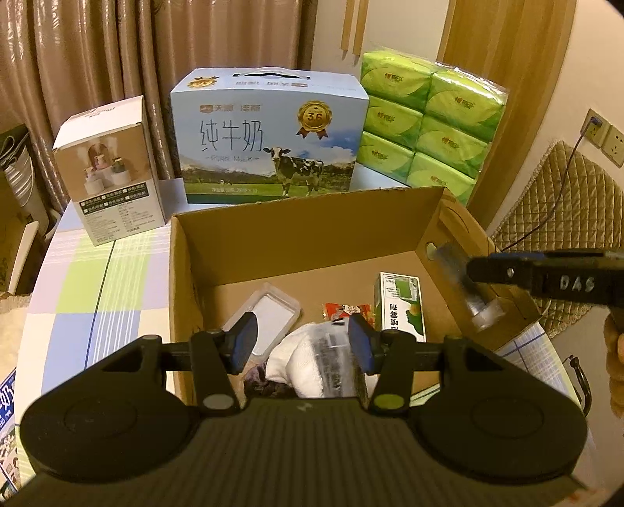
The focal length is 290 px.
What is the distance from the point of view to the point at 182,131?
14.42 inches

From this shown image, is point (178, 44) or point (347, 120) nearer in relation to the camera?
point (347, 120)

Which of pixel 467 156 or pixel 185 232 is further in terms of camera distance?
pixel 467 156

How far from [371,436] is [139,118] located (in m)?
0.395

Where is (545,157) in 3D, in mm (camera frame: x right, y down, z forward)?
(699, -262, 600)

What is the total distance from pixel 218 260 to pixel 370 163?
0.395 m

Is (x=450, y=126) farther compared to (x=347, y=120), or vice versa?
(x=450, y=126)

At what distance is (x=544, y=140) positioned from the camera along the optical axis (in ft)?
2.077

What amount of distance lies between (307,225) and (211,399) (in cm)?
27.5

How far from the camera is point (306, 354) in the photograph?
233 millimetres

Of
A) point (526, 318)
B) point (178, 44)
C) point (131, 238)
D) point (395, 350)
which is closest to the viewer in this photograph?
point (395, 350)

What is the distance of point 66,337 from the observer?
27.5cm

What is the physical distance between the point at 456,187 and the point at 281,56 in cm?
99.2

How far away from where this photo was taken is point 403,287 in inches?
13.88

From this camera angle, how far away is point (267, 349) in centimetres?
31.4

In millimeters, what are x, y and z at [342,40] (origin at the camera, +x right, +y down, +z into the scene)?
(117, -650, 739)

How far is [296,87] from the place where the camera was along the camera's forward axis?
1.132 ft

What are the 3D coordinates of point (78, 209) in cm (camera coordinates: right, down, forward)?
(-32.6, -5.6, 32.3)

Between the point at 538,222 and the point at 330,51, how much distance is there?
900mm

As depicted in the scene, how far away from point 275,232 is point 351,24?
0.750 metres

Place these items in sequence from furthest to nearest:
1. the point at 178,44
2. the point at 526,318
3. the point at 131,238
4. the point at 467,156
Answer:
the point at 178,44, the point at 467,156, the point at 131,238, the point at 526,318

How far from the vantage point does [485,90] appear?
1.151ft

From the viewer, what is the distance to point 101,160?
0.298 meters
